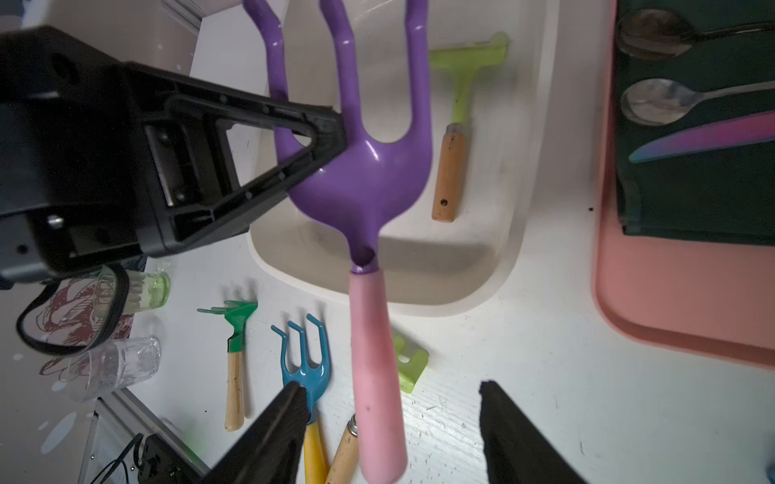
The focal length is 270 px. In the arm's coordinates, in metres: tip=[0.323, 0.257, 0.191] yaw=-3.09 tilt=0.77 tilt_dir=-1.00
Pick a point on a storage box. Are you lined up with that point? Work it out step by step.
Storage box: at (516, 235)
Going straight down, the gripper lands at: (473, 332)
Error right in the image: about 0.044 m
Error up in the image: about 0.068 m
Image right, in the arm's axes = (cos(yaw), sin(yaw)) = (cos(-3.09), sin(-3.09)) = (-0.999, -0.052)
Image up, in the arm's axes = (-sin(yaw), cos(yaw)) = (0.052, -0.999)
Move = error right * image right + error up * image up = 0.044 * (-0.999, -0.052) + 0.068 * (0.052, -0.999) = (-0.040, -0.070) m
Target = tip + move = (0.323, 0.257) + (-0.040, -0.070) = (0.283, 0.187) m
Length of the move = sqrt((-0.040)^2 + (-0.070)^2) = 0.081 m
Lined up (within 0.02 m)? 0.081 >= 0.02, so no
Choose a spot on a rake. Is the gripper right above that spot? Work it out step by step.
Rake: at (369, 176)
Going straight down, the gripper lands at: (473, 332)
Error right in the image: about -0.015 m
Error up in the image: about 0.082 m
Image right, in the arm's axes = (cos(yaw), sin(yaw)) = (cos(-3.09), sin(-3.09)) = (-0.999, -0.052)
Image up, in the arm's axes = (-sin(yaw), cos(yaw)) = (0.052, -0.999)
Move = error right * image right + error up * image up = -0.015 * (-0.999, -0.052) + 0.082 * (0.052, -0.999) = (0.019, -0.081) m
Target = tip + move = (0.323, 0.257) + (0.019, -0.081) = (0.342, 0.176) m
Length of the move = sqrt(0.019^2 + (-0.081)^2) = 0.083 m
Lined up (within 0.02 m)? 0.083 >= 0.02, so no
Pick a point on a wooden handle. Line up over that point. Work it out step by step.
Wooden handle: at (457, 125)
Going straight down, the gripper lands at: (473, 332)
Error right in the image: about -0.002 m
Error up in the image: about 0.183 m
Image right, in the arm's axes = (cos(yaw), sin(yaw)) = (cos(-3.09), sin(-3.09)) = (-0.999, -0.052)
Image up, in the arm's axes = (-sin(yaw), cos(yaw)) = (0.052, -0.999)
Move = error right * image right + error up * image up = -0.002 * (-0.999, -0.052) + 0.183 * (0.052, -0.999) = (0.012, -0.183) m
Target = tip + move = (0.323, 0.257) + (0.012, -0.183) = (0.335, 0.074) m
Length of the move = sqrt(0.012^2 + (-0.183)^2) = 0.183 m
Already lined up (within 0.02 m)? 0.183 >= 0.02, so no
